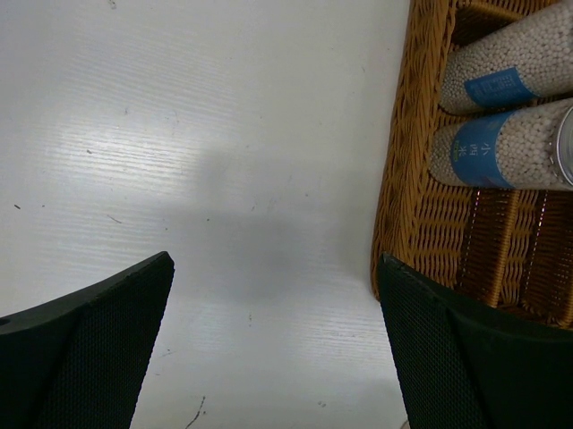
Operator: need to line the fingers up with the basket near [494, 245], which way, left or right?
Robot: right
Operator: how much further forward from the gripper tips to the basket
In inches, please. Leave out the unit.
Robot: 4.0
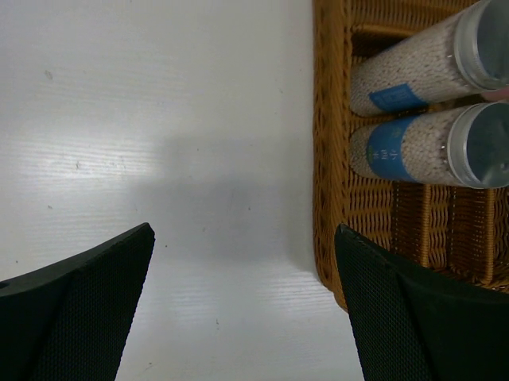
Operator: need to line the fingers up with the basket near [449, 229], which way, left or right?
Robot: right
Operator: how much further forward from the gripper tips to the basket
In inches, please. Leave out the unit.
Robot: 5.1
